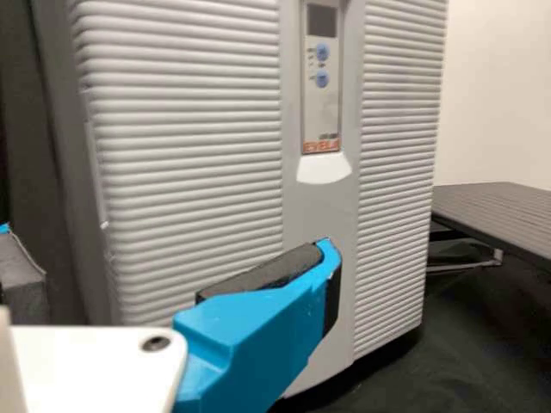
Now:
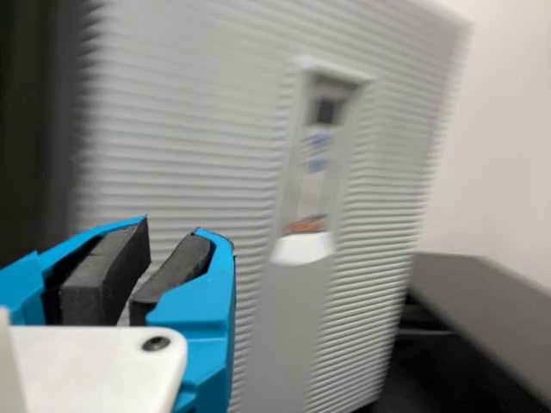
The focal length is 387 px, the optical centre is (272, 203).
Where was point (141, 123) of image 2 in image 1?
[136, 45]
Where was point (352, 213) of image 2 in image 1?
[366, 129]
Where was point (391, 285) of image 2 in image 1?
[417, 204]
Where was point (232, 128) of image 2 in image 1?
[228, 44]
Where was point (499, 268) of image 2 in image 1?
[528, 188]
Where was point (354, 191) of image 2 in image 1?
[364, 104]
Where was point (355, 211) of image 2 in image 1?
[368, 126]
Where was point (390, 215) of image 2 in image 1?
[406, 128]
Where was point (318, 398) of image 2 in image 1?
[360, 326]
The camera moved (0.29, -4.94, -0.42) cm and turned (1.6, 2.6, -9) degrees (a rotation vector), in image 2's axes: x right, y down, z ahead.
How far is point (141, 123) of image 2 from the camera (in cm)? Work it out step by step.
In image 1: (136, 45)
Lens distortion: small
With the camera's turn undone = (136, 45) rotated by (-1.6, -2.6, 9) degrees = (144, 34)
Disparity in y = 34 - 123 = -89 px
Pixels from centre = 34 - 203 = -169 px
Depth = (focal length × move down - pixels from centre × move ahead) / disparity = (387 × (-4.94) - (-169) × (-0.42)) / (-89) = (-1911.78 - 70.98) / (-89) = -1982.76 / (-89) = 22.3 cm
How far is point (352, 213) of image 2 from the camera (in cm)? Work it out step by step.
In image 1: (366, 129)
Lens distortion: small
With the camera's turn undone = (366, 129) rotated by (-1.6, -2.6, 9) degrees = (357, 155)
Disparity in y = 155 - 213 = -58 px
Pixels from centre = 155 - 203 = -48 px
Depth = (focal length × move down - pixels from centre × move ahead) / disparity = (387 × (-4.94) - (-48) × (-0.42)) / (-58) = (-1911.78 - 20.16) / (-58) = -1931.94 / (-58) = 33.3 cm
